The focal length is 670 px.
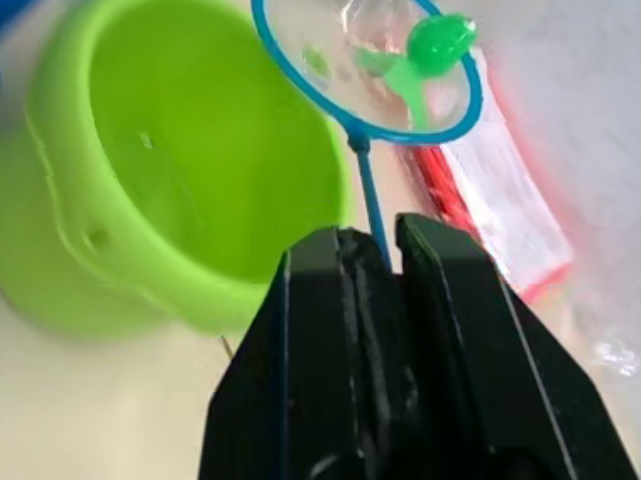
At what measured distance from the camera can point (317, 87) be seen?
0.175 metres

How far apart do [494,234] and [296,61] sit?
1.107 ft

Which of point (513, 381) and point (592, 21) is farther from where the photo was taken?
point (592, 21)

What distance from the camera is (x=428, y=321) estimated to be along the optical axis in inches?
2.78

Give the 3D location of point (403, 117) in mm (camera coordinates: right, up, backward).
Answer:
(23, 34, -182)

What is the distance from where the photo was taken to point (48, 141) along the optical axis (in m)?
0.187

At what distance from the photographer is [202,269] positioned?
0.619ft

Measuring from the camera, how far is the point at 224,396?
65 millimetres

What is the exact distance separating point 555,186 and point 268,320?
58.3cm

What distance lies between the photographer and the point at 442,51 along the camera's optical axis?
20.1cm

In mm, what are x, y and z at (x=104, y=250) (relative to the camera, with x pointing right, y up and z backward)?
(-60, -3, -186)

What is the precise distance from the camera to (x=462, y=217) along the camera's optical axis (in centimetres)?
46.8

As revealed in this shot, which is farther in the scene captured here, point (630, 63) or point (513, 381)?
point (630, 63)

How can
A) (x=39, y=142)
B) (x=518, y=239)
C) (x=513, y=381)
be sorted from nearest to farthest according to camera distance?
(x=513, y=381)
(x=39, y=142)
(x=518, y=239)

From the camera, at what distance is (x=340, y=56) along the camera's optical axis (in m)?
0.187

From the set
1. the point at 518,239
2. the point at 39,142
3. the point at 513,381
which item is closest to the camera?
the point at 513,381

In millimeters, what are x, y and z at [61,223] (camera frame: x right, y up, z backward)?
(-77, 5, -197)

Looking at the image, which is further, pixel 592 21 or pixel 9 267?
pixel 592 21

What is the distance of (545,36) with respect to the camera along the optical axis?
1.882 ft

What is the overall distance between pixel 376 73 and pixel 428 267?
0.125 metres

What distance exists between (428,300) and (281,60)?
4.76 inches
